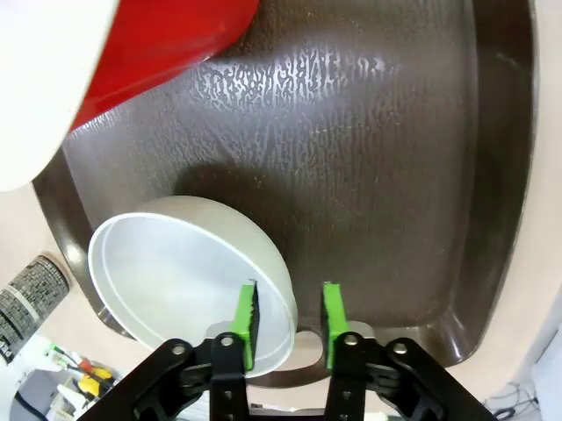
Give me the range from the camera to pixel (293, 236). (in m) 0.17 meters.
Can you tell me which is farther away, pixel (147, 122) or pixel (76, 398)? Pixel (76, 398).
Is the camera more than 0.099 meters away from pixel (463, 233)? Yes or no? Yes.
Which has the lower depth value, pixel (404, 13) or pixel (489, 191)? Pixel (404, 13).
Measure pixel (76, 398) to pixel (404, 13), straight line. (in m) 1.33 meters.
Kindly provide the distance between pixel (226, 53) and pixel (489, 191). (in m) 0.14 meters.
Depth reading at pixel (226, 53) in m? 0.13 meters.
